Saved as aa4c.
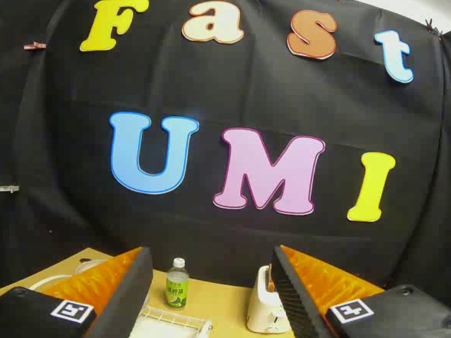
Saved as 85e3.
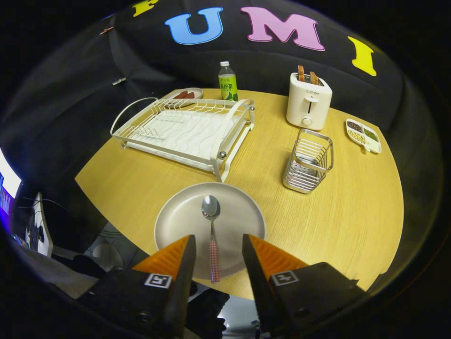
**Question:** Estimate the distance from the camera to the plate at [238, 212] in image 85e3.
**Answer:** 0.269m.

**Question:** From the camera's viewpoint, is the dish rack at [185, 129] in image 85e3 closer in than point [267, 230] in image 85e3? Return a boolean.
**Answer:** False

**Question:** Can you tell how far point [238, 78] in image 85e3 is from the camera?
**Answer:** 0.657m.

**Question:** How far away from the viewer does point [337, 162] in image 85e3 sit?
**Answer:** 0.313m.

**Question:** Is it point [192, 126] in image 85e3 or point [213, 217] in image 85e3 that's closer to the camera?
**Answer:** Point [213, 217] in image 85e3.

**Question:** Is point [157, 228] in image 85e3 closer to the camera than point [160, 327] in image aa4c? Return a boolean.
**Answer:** True

